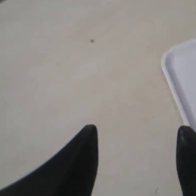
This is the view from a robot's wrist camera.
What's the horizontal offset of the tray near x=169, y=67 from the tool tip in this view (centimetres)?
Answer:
5.5 cm right
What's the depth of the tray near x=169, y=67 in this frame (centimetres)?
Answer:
41.4 cm
